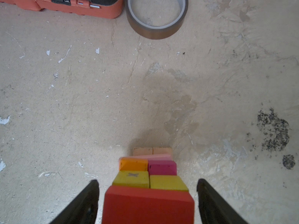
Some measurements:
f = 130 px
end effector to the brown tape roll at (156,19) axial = 0.18m
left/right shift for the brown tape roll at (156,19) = 0.02m to the right
